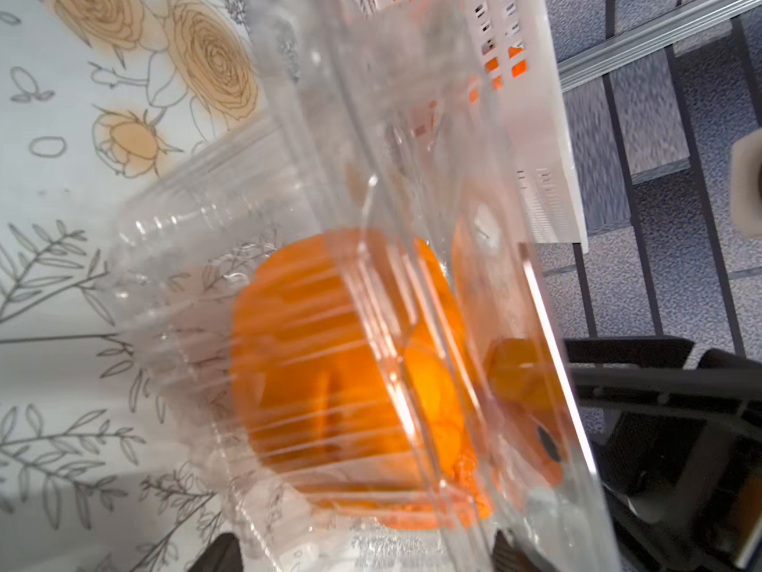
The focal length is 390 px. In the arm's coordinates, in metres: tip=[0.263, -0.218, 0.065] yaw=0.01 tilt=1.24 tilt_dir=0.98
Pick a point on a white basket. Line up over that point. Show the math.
White basket: at (506, 4)
Spot straight below the gripper: (231, 540)
Error right in the image ≈ 0.046 m
Error up in the image ≈ 0.224 m
Image right, in the arm's axes = (cos(yaw), sin(yaw)) = (cos(0.01), sin(0.01)) = (1.000, 0.010)
Image up, in the arm's axes = (-sin(yaw), cos(yaw)) = (-0.010, 1.000)
Move = error right × image right + error up × image up = 0.046 × (1.000, 0.010) + 0.224 × (-0.010, 1.000) = (0.044, 0.224) m
Target = tip + move = (0.263, -0.218) + (0.044, 0.224) = (0.307, 0.006) m
Length of the move = √(0.044² + 0.224²) = 0.228 m
Lined up before the move (within 0.02 m)? 0.228 ≥ 0.02, so no
